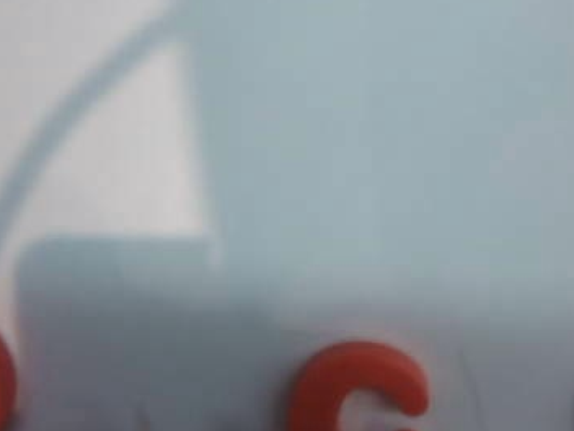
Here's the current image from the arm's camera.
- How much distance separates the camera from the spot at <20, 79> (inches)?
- approx. 4.6 in
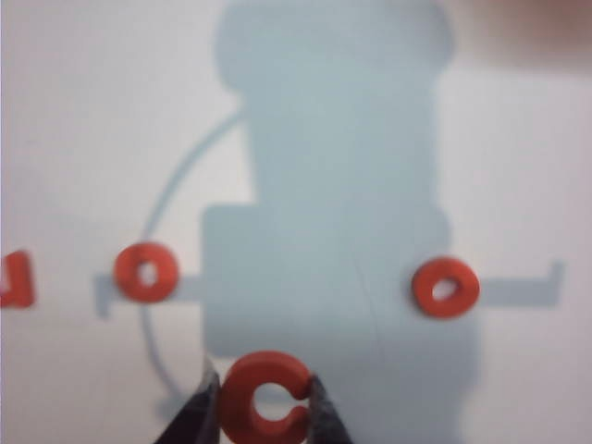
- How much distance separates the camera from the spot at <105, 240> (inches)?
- approx. 6.7 in
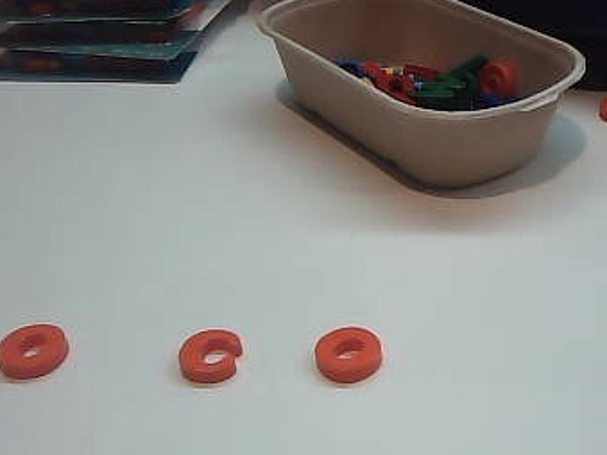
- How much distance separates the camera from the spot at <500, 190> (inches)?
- approx. 15.6 in
